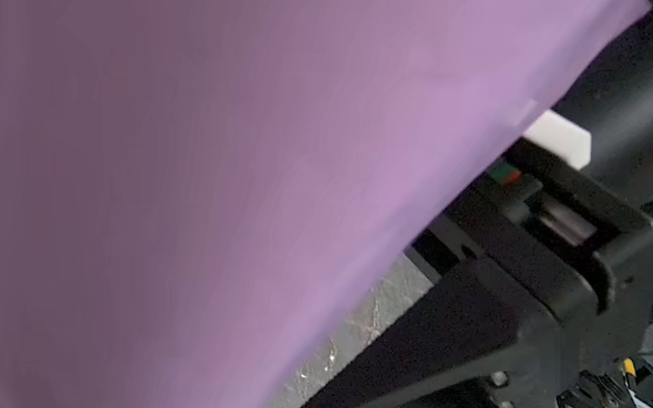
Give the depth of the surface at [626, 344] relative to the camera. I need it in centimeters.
I'd say 17.5 centimeters.
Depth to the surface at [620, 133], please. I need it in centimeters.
Close to 17.6 centimeters.
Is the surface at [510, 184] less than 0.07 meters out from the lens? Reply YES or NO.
NO
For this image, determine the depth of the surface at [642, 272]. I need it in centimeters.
About 15.4 centimeters from the camera.
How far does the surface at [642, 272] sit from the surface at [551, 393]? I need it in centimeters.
It's about 3.8 centimeters.
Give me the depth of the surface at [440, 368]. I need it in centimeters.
Around 14.3 centimeters.
